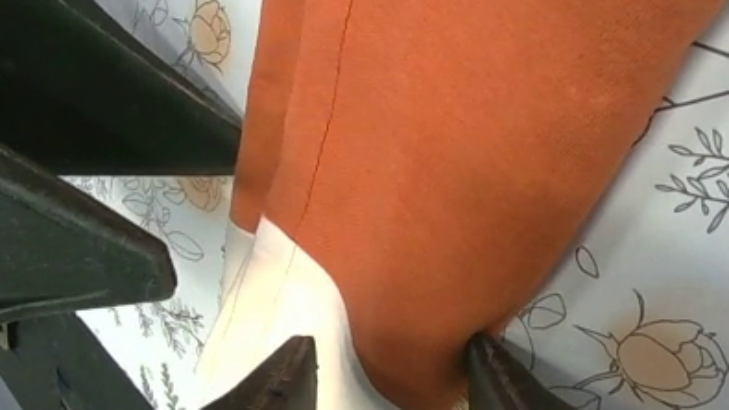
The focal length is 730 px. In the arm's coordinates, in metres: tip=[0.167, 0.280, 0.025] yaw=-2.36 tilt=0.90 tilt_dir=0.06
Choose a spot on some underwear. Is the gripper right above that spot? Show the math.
Underwear: pixel (547, 84)
Where the gripper would land: (402, 348)
Gap right in the image ≈ 0.032 m
Gap up in the image ≈ 0.055 m
Image right, in the arm's axes = (cos(yaw), sin(yaw)) = (cos(-2.36), sin(-2.36)) = (-0.710, -0.704)
Image up, in the arm's axes = (-sin(yaw), cos(yaw)) = (0.704, -0.710)
Move = gap right × image right + gap up × image up = 0.032 × (-0.710, -0.704) + 0.055 × (0.704, -0.710) = (0.016, -0.062) m
New position = tip + move = (0.167, 0.280) + (0.016, -0.062) = (0.183, 0.218) m
Length of the move = √(0.016² + (-0.062)²) = 0.064 m
Lined up (within 0.02 m)? 0.064 ≥ 0.02, so no
